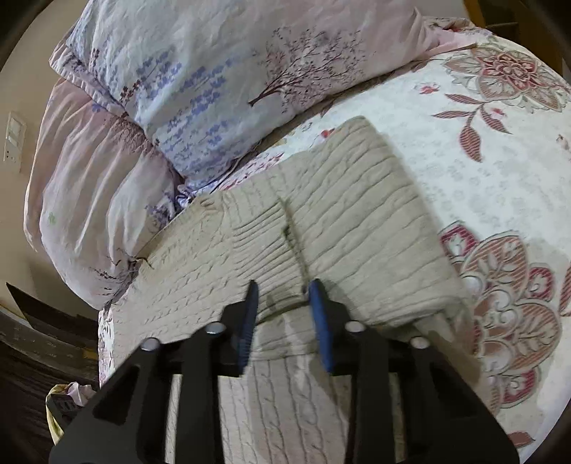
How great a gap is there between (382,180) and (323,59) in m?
0.153

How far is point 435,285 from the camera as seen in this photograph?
0.256 ft

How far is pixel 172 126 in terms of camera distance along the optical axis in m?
0.217

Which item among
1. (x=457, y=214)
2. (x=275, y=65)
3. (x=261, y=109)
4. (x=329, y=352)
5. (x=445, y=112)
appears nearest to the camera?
(x=329, y=352)

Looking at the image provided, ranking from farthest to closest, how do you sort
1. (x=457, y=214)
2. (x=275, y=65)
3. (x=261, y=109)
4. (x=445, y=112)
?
(x=261, y=109) → (x=275, y=65) → (x=445, y=112) → (x=457, y=214)

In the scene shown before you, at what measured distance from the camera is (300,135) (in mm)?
225

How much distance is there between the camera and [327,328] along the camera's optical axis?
3.09 inches

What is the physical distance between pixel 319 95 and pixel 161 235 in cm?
28.5

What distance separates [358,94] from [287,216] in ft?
0.556

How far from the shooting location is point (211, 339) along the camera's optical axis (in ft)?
0.231

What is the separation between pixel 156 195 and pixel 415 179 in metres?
0.304

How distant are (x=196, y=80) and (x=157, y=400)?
254 millimetres

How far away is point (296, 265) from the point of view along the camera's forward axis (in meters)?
0.140

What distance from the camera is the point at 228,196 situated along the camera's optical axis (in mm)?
231

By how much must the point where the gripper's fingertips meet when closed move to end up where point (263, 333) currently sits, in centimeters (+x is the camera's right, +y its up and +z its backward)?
(-1.5, -2.9, -0.5)

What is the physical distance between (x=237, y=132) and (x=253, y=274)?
0.163 m

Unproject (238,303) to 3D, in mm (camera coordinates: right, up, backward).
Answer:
(-21, -32, -97)

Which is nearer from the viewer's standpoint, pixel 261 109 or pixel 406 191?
pixel 406 191

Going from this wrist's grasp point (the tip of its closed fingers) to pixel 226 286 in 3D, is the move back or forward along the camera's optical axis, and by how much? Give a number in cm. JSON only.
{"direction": "forward", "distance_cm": 5.1}

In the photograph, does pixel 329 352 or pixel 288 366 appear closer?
pixel 329 352

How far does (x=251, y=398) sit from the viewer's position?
122 millimetres

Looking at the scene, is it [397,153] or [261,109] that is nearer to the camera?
[397,153]

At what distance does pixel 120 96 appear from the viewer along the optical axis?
18.2cm

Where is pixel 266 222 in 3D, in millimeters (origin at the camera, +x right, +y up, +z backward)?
(-15, 10, -178)

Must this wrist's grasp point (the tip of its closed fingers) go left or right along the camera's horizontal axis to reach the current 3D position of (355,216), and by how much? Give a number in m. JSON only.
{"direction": "right", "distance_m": 0.040}

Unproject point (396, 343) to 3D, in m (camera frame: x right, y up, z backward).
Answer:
(0.043, -0.042, -0.068)

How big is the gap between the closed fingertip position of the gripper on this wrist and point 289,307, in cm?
0.9
